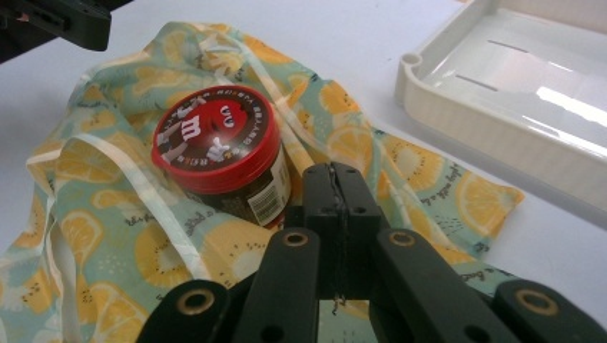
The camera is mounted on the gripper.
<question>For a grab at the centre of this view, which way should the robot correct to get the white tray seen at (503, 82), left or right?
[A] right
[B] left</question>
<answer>A</answer>
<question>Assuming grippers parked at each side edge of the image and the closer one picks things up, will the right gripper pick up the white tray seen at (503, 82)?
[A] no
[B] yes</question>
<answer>B</answer>
